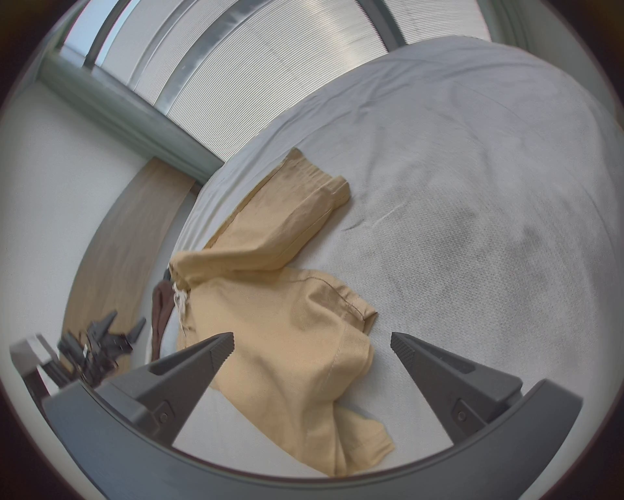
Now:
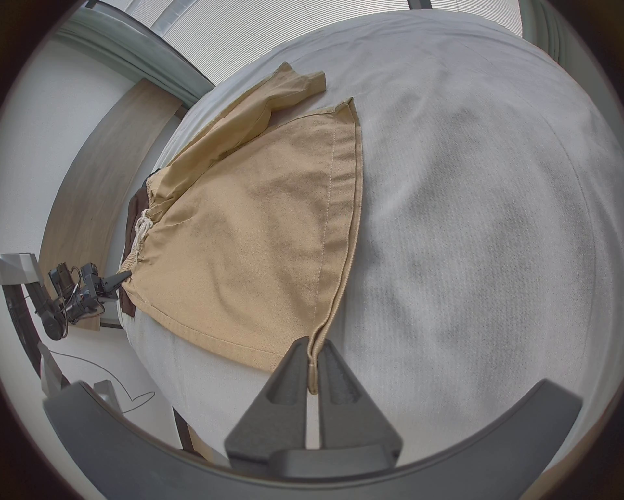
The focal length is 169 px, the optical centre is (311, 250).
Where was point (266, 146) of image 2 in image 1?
[302, 287]
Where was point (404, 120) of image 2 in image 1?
[465, 256]
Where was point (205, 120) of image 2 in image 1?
[219, 209]
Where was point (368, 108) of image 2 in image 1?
[416, 234]
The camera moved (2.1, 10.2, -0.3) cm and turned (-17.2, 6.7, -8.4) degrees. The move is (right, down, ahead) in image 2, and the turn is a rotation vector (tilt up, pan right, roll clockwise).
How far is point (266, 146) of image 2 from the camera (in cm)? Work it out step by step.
In image 1: (302, 287)
Lens distortion: too large to triangulate
Estimated depth: about 17.4 cm
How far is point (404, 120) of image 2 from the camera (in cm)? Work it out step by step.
In image 1: (465, 256)
Lens distortion: too large to triangulate
Estimated depth: about 11.4 cm
